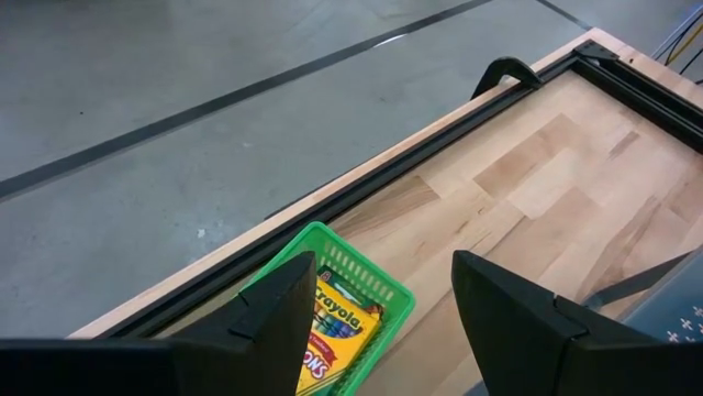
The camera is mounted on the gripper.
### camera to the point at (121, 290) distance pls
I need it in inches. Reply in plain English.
From where the picture was taken, the point at (121, 290) is about 44.1 inches away.

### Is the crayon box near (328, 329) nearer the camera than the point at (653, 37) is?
Yep.

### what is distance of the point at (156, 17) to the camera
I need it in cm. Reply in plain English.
Relative to the camera, the point at (156, 17) sits at a depth of 192.7 centimeters.

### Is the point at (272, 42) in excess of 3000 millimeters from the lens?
Nope.

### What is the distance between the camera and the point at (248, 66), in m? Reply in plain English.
The distance between the lens and the point at (248, 66) is 1.790 meters.

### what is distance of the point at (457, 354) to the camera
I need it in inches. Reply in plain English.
In this image, the depth of the point at (457, 354) is roughly 12.7 inches.

